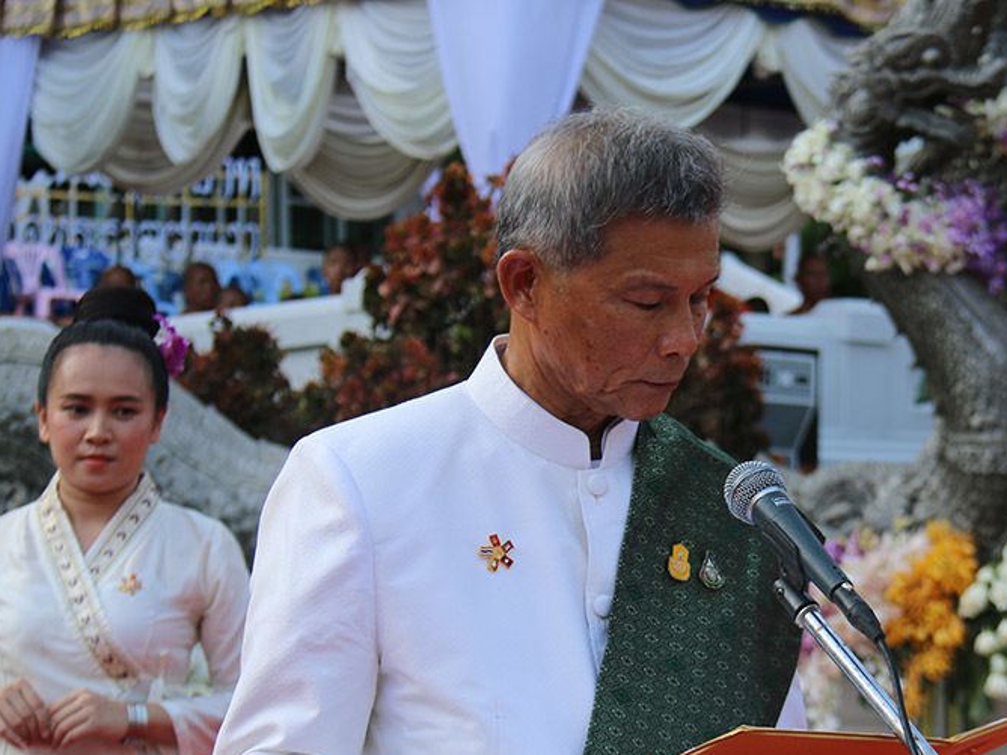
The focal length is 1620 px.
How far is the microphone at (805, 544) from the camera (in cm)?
163.1
